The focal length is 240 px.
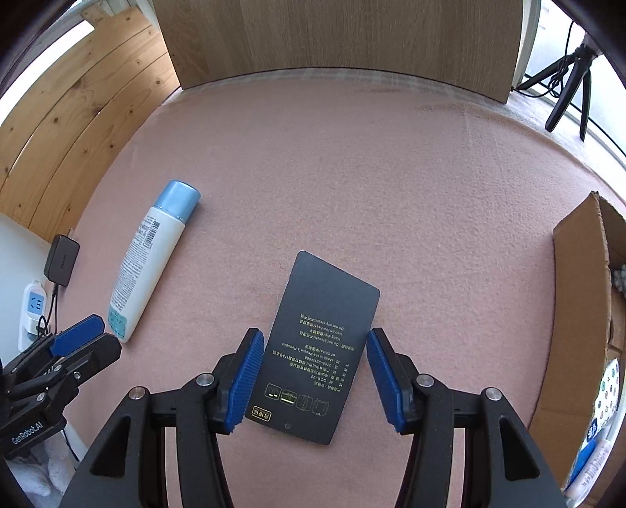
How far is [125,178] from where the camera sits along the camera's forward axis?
0.239 m

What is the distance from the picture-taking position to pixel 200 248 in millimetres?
172

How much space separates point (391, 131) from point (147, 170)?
11.04 inches

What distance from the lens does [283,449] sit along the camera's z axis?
0.383 feet

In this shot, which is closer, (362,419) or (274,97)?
(362,419)

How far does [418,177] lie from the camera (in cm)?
16.1

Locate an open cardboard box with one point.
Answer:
(583, 293)

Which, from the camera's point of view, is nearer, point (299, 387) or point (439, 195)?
point (299, 387)

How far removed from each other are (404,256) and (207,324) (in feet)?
0.450

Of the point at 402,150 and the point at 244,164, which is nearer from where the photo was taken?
the point at 402,150

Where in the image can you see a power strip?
[33,308]

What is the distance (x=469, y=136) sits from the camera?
0.169 metres

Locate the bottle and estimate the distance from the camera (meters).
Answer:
[148, 262], 0.154 meters

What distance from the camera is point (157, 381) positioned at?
142 mm

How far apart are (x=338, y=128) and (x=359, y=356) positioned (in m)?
0.189

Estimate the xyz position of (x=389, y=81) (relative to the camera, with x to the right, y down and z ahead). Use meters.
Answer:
(0.092, -0.231, 0.216)

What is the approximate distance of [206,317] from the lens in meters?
0.153

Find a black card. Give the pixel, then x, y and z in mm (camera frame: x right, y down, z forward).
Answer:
[317, 347], at (2, 37, 111)

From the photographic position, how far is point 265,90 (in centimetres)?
24.3

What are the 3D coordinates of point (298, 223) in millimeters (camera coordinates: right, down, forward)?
(-10, -32, 164)

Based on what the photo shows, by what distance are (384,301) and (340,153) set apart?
123 millimetres
